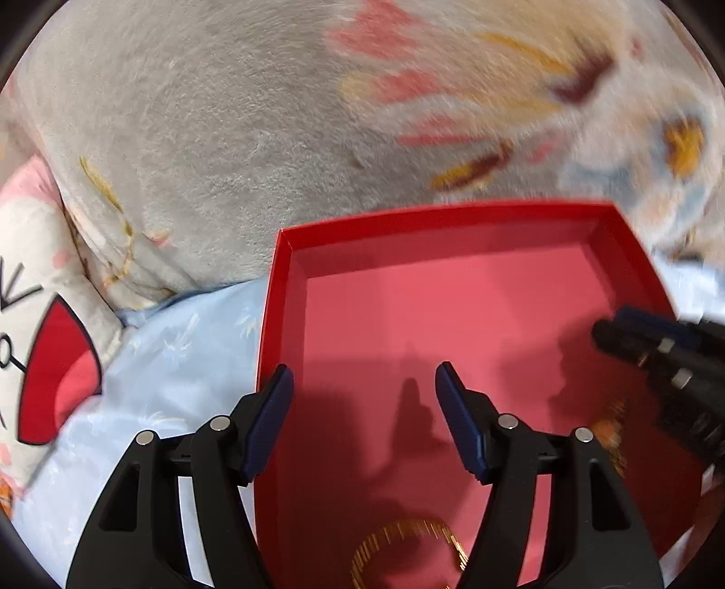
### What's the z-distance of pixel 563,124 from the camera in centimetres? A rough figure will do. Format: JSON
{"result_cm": 11}

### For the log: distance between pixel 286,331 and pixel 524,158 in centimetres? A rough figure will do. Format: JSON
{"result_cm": 18}

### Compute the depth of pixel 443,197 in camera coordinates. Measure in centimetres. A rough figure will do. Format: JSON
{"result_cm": 17}

